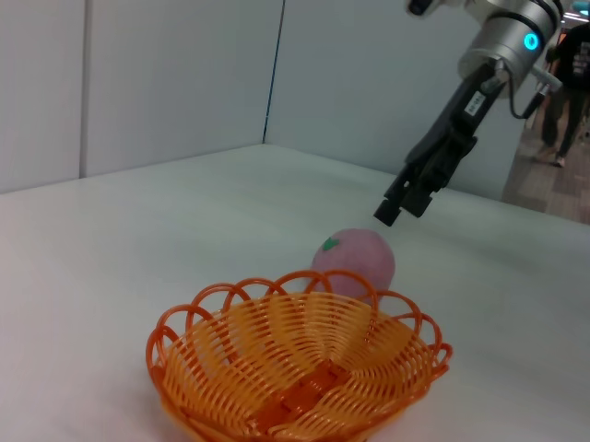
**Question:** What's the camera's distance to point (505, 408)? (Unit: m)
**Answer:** about 0.340 m

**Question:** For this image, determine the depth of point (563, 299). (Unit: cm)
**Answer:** about 51.0 cm

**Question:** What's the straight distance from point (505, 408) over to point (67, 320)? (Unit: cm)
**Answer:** about 27.2 cm

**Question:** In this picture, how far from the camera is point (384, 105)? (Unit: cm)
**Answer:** about 84.3 cm

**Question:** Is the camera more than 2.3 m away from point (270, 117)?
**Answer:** no

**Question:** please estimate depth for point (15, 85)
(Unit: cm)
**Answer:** about 49.6 cm

